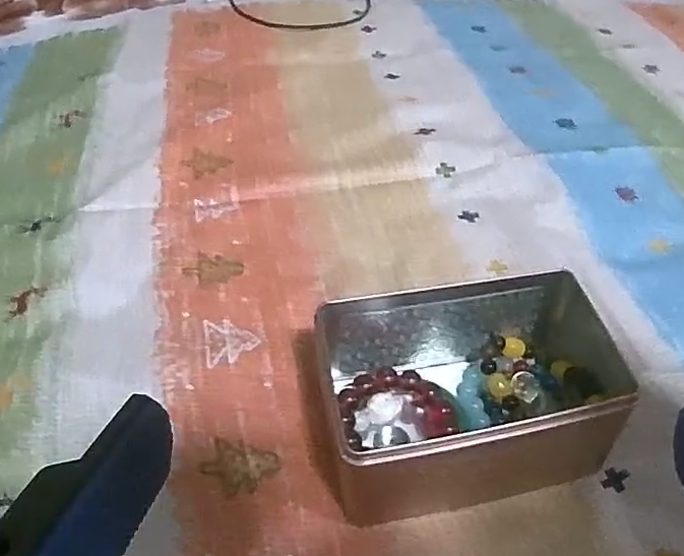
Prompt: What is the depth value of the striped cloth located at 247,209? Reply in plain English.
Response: Close to 46.1 centimetres.

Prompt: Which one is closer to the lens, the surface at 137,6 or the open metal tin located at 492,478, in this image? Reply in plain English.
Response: The nearer one is the open metal tin located at 492,478.

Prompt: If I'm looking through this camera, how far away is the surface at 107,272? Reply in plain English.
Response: The camera is 40.8 centimetres from the surface at 107,272.

